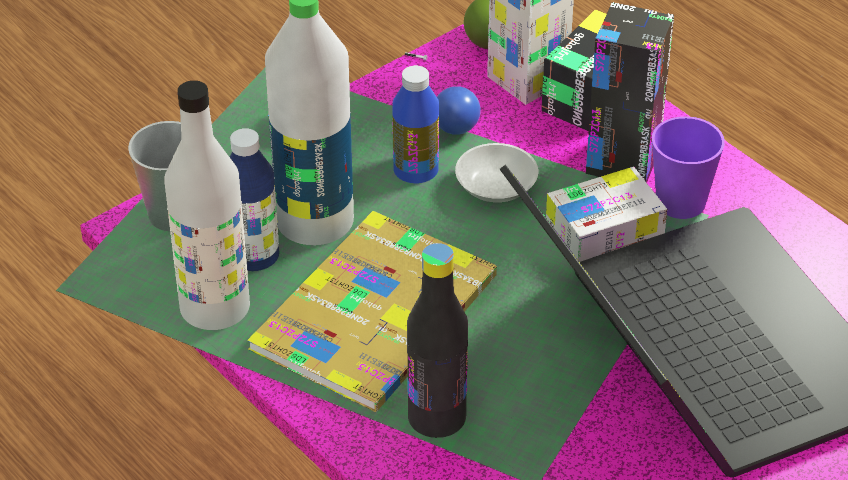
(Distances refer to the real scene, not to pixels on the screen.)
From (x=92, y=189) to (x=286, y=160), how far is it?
1.252 metres

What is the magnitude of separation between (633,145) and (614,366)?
0.962ft

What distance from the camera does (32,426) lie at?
9.844ft

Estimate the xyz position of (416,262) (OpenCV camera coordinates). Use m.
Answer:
(-0.008, 0.025, 2.227)

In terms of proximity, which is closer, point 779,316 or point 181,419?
point 779,316

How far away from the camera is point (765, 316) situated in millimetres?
2171

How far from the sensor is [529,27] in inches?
93.03

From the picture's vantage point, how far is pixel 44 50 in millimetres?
3644

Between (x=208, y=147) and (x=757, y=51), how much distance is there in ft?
5.974

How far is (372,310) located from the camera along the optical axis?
217.4 cm

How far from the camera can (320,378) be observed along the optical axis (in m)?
2.112

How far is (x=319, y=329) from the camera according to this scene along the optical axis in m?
2.154

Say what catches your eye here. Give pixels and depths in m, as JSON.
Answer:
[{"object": "bowl", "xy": [487, 174], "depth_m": 2.347}, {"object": "laptop", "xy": [726, 334], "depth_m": 2.152}]

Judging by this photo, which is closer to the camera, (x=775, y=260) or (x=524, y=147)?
(x=775, y=260)

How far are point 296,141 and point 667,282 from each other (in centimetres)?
43.0

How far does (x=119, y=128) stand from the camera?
137.35 inches

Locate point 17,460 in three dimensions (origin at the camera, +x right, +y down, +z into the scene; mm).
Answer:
(-591, 321, 2953)

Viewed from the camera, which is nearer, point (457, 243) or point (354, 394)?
point (354, 394)
